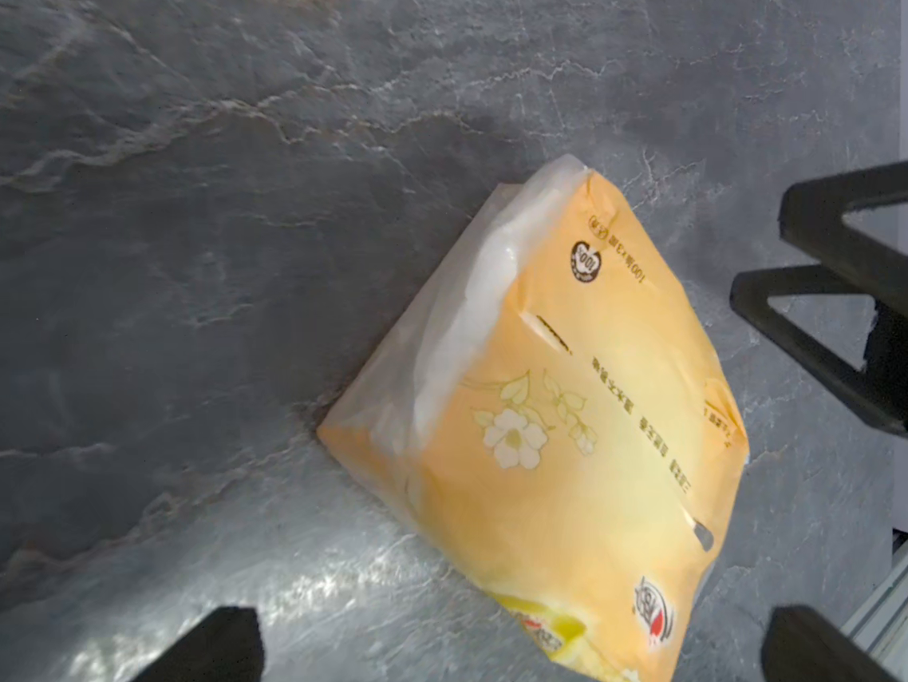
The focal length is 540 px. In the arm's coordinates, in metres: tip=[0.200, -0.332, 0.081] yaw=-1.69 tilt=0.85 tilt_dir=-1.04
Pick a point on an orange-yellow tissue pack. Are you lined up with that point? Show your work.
Orange-yellow tissue pack: pixel (534, 418)
Spot straight below the gripper: (338, 533)
Error right in the image: about 0.029 m
Error up in the image: about 0.031 m
Image right, in the arm's axes = (cos(yaw), sin(yaw)) = (cos(-1.69), sin(-1.69)) = (-0.119, -0.993)
Image up, in the arm's axes = (-sin(yaw), cos(yaw)) = (0.993, -0.119)
Move = error right * image right + error up * image up = 0.029 * (-0.119, -0.993) + 0.031 * (0.993, -0.119) = (0.027, -0.032) m
New position = tip + move = (0.200, -0.332) + (0.027, -0.032) = (0.227, -0.364) m
Length of the move = sqrt(0.027^2 + (-0.032)^2) = 0.042 m
Lined up (within 0.02 m)? 0.042 >= 0.02, so no
